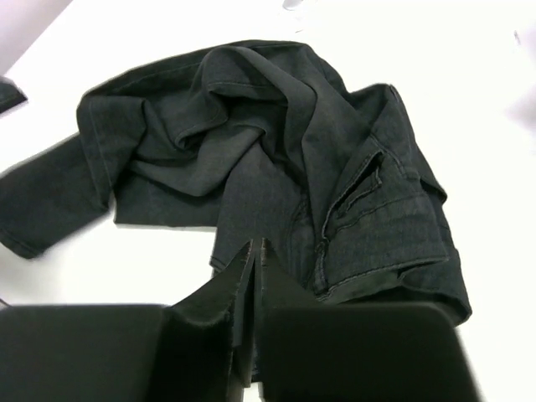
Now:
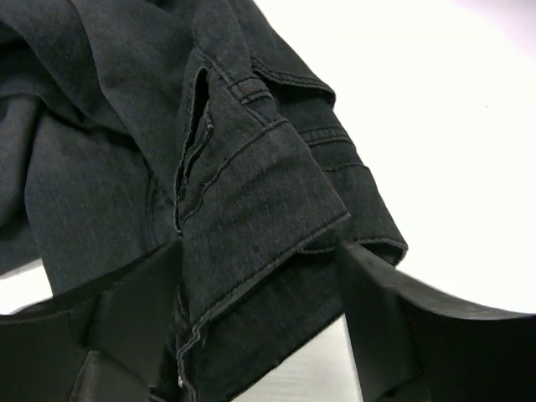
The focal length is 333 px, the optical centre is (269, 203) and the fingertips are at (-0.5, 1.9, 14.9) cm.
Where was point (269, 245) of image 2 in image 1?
[397, 255]
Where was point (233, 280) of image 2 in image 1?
[368, 267]
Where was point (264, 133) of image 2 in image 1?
[412, 196]
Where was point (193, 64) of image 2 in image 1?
[371, 147]
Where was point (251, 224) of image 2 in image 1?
[388, 242]
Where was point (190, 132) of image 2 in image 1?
[354, 183]
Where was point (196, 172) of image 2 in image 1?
[360, 204]
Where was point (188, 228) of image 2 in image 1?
[341, 234]
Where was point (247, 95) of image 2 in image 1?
[408, 174]
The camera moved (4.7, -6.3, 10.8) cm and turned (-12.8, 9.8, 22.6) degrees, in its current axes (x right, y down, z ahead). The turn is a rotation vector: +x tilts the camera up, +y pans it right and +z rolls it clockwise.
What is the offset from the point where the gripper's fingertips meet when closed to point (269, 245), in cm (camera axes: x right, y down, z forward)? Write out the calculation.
In image 1: (397, 255)
Lens distortion: small
Without the rotation = (397, 255) rotated by (12.8, -9.8, -22.6) degrees = (332, 141)
Disparity in y = 141 − 245 = -104 px
Pixels from centre = 141 − 203 = -62 px
Depth = (focal length × move down − pixels from centre × move ahead) / disparity = (333 × (-6.3) − (-62) × 10.8) / (-104) = (-2097.9 − (-669.6)) / (-104) = -1428.3 / (-104) = 13.7 cm
Right of the camera = (x − centre x) × depth / focal length = (269 − 269) × 13.7 / 333 = 0.0 cm
Down from the camera = (y − centre y) × depth / focal length = (245 − 203) × 13.7 / 333 = 1.7 cm
From the fingertips = (right, down, depth) − fingertips = (0.0, 1.7, 13.7) − (-0.5, 1.9, 14.9) = (0.5, -0.2, -1.2) cm
Between the fingers? yes
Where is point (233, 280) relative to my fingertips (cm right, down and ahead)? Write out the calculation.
In image 1: (368, 267)
Lens distortion: small
Without the rotation = (368, 267) rotated by (12.8, -9.8, -22.6) degrees = (311, 162)
Disparity in y = 162 − 280 = -118 px
Pixels from centre = 162 − 203 = -41 px
Depth = (focal length × move down − pixels from centre × move ahead) / disparity = (333 × (-6.3) − (-41) × 10.8) / (-118) = (-2097.9 − (-442.8)) / (-118) = -1655.1 / (-118) = 14.0 cm
Right of the camera = (x − centre x) × depth / focal length = (233 − 269) × 14.0 / 333 = -1.5 cm
Down from the camera = (y − centre y) × depth / focal length = (280 − 203) × 14.0 / 333 = 3.2 cm
From the fingertips = (right, down, depth) − fingertips = (-1.5, 3.2, 14.0) − (-0.5, 1.9, 14.9) = (-1.0, 1.3, -0.9) cm
Between the fingers? yes
